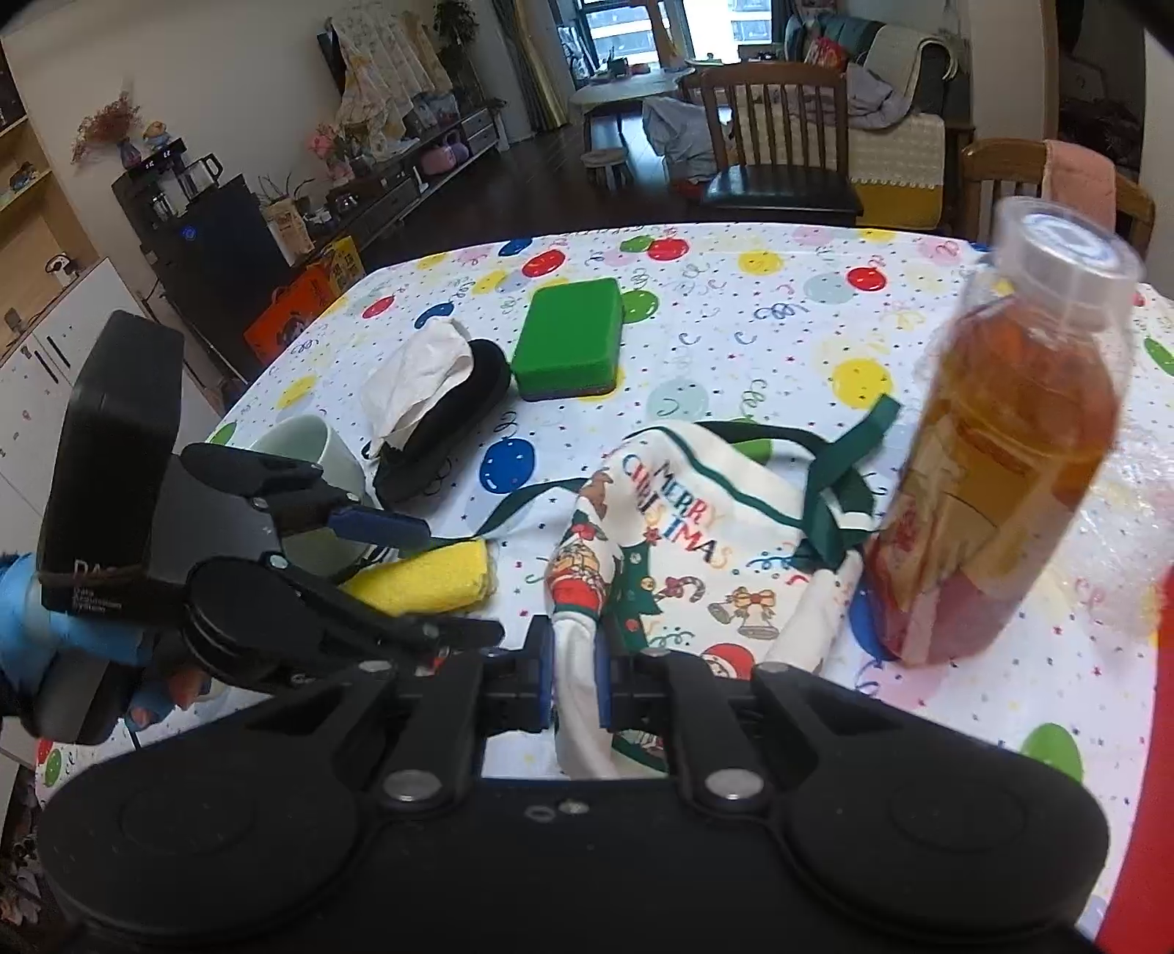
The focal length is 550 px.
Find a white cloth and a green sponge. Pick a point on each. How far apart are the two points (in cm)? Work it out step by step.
White cloth: pixel (434, 359), depth ≈ 32.9 cm
Green sponge: pixel (569, 346), depth ≈ 35.3 cm
Difference across the image ≈ 8.6 cm
Depth difference = 35.3 - 32.9 = 2.4 cm
Straight-line distance = √(difference across the image² + depth difference²) = √(8.6² + 2.4²) = 8.9 cm
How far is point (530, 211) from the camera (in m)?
2.58
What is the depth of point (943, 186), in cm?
124.0
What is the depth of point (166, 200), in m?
1.55
